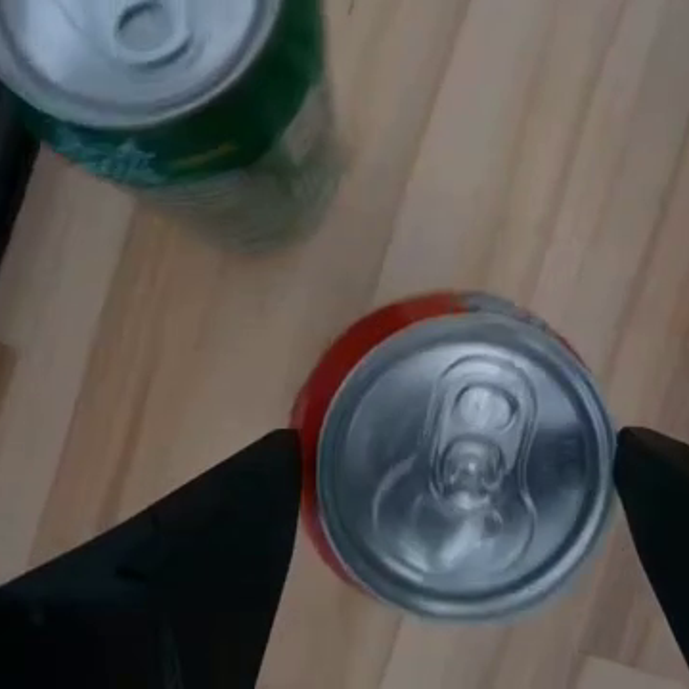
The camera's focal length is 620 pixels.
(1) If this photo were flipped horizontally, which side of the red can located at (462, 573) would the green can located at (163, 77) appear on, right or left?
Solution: Right.
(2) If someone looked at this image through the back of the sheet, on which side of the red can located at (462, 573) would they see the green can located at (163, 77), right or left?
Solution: Right.
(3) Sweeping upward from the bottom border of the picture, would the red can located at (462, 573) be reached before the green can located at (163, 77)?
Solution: Yes.
